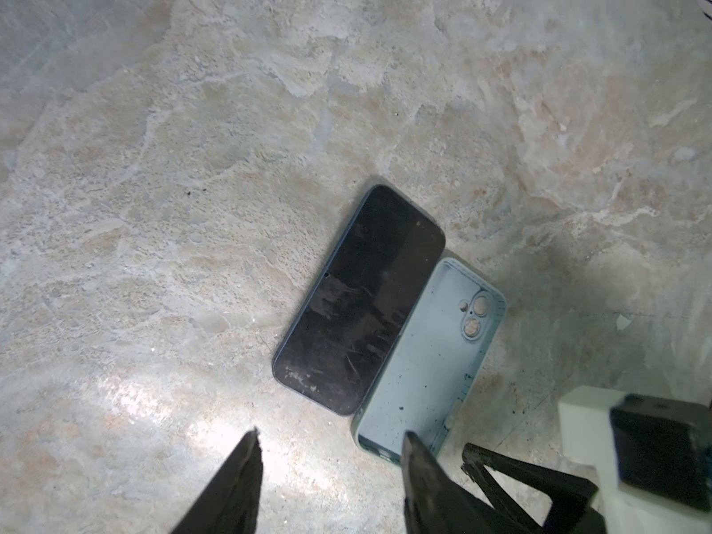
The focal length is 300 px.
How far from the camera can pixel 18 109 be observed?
146mm

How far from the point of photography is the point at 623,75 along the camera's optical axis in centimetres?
31.4

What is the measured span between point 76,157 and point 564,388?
41.2cm

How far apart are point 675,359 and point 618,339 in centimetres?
9.4

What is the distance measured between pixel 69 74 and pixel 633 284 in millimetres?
483

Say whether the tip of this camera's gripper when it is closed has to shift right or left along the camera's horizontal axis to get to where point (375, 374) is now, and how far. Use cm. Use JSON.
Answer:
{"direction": "right", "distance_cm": 2.3}

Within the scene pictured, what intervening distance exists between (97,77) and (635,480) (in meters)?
0.323

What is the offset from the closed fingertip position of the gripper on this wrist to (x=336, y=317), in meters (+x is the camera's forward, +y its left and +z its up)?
(0.114, 0.005, 0.020)

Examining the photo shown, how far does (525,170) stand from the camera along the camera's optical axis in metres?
0.274

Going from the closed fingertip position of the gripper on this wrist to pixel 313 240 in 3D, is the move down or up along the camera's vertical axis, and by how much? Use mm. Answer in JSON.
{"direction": "up", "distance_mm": 70}

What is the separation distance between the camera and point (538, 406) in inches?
11.26

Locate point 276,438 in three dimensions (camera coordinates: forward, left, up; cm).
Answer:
(20.0, 5.6, -11.1)

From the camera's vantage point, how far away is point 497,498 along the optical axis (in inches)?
8.97

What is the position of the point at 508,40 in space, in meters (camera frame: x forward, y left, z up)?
(0.264, -0.124, 0.174)

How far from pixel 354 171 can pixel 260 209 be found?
0.235 feet

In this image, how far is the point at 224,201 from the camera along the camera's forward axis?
185 mm

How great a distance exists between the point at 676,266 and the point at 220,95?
46.6cm

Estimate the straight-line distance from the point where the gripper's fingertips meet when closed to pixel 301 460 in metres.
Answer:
0.140

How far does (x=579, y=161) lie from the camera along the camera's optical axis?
0.297m

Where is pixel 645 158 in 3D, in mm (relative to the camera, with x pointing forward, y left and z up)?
(329, -285, 100)

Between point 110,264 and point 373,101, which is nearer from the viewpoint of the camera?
point 110,264

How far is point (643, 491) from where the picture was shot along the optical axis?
13.3 cm

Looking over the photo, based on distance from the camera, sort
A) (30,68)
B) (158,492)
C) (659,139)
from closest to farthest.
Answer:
(30,68), (158,492), (659,139)

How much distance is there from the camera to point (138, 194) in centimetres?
16.7

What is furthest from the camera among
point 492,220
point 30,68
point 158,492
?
point 492,220

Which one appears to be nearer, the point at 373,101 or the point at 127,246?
the point at 127,246

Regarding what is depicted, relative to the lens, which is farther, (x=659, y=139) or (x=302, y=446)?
(x=659, y=139)
